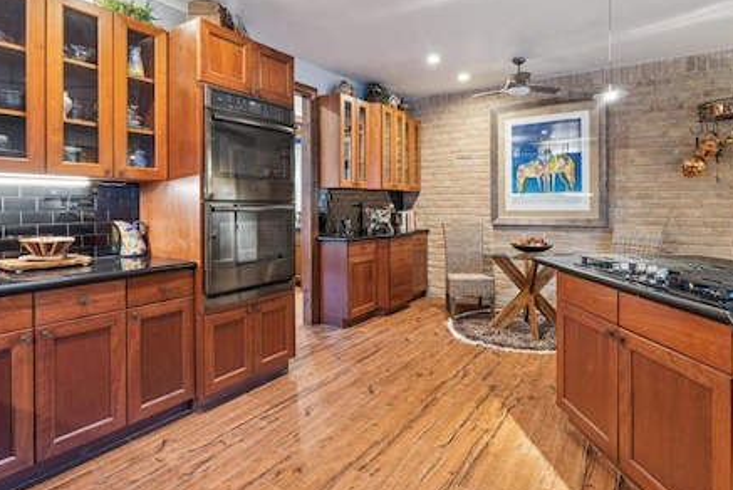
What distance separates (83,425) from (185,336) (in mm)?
623

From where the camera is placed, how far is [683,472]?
1.64 meters

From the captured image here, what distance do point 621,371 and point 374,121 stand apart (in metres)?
3.56

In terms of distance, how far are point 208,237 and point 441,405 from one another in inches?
69.6

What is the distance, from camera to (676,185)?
13.9 feet

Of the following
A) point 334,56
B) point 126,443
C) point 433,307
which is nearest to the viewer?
point 126,443

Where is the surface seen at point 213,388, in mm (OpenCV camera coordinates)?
(-925, 860, 2747)

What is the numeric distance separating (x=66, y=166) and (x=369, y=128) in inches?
121

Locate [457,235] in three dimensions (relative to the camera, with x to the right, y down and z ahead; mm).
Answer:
(1049, -122, 5092)

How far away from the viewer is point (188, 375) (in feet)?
8.65

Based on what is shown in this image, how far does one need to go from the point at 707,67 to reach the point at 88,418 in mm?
5551

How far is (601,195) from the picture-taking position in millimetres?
4592

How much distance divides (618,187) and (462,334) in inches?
88.8

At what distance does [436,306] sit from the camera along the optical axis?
210 inches

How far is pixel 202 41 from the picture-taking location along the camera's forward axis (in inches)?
99.4

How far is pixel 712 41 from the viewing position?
12.4 ft

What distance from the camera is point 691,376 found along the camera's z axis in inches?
61.2

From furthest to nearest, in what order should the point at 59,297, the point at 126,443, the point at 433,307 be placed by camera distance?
the point at 433,307 > the point at 126,443 > the point at 59,297

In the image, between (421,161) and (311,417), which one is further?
(421,161)

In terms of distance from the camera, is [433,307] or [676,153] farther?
[433,307]

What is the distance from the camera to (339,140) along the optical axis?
4422 mm

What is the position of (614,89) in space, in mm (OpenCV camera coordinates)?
(1602, -1007, 2770)

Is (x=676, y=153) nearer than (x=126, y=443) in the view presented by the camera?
No
